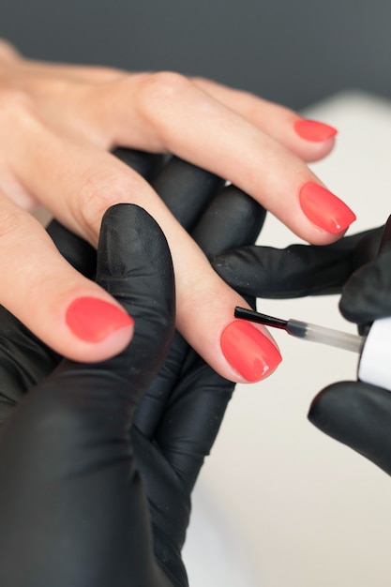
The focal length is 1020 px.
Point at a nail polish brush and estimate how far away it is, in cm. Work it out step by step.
Pixel: (305, 330)
Edge pixels: (234, 311), (362, 345)
Size in pixels = sqrt((362 - 234)**2 + (345 - 311)**2) = 132 px
Real size ~ 3.3 cm
Depth = focal length * real size / size in pixels = 1020 * 3.3 / 132 = 25.5 cm
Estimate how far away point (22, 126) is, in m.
0.332
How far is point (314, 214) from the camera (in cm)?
28.5
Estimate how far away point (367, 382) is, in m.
0.241
